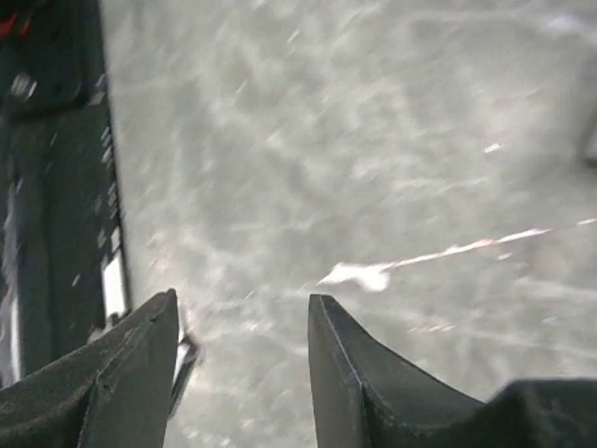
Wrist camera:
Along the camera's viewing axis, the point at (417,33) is 336 millimeters out.
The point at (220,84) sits 342 millimeters from the camera.
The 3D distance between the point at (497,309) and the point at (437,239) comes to 45 millimeters.
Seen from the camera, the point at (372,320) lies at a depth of 289 millimeters.
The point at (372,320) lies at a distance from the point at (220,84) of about 165 millimeters.
